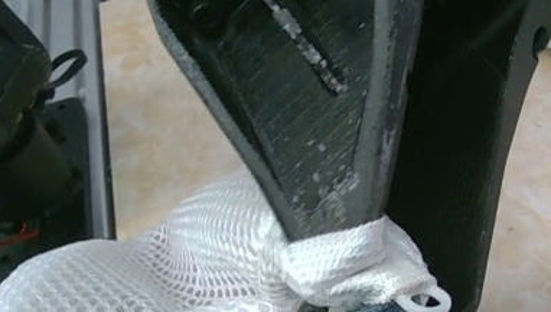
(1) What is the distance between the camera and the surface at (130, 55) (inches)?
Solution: That's 23.0 inches.
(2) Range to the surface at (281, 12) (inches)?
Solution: Somewhere near 5.3 inches.
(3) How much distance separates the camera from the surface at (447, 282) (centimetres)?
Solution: 13.1 centimetres or so.
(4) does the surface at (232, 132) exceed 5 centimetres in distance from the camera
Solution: yes
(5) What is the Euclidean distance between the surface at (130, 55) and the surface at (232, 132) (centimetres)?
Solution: My estimate is 47.8 centimetres.
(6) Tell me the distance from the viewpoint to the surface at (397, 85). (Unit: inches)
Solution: Around 4.4 inches.
